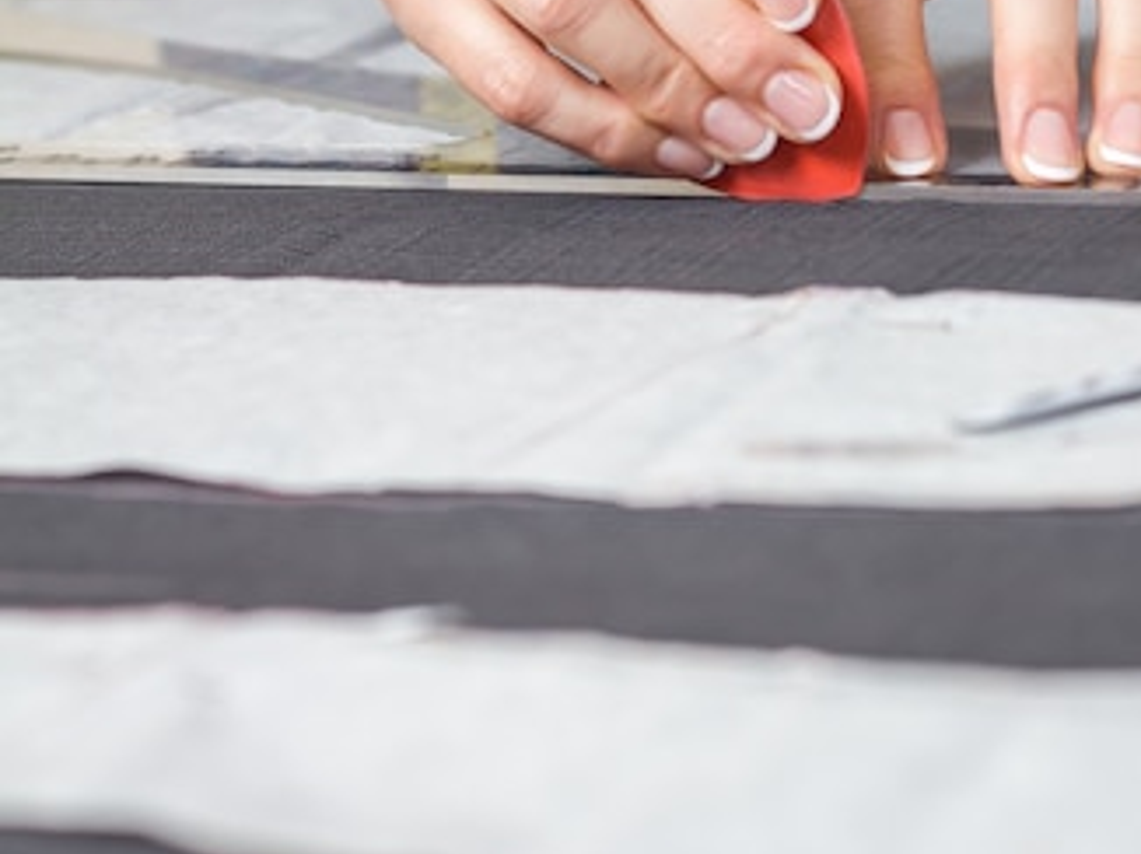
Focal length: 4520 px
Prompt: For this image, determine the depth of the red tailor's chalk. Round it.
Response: 36 inches

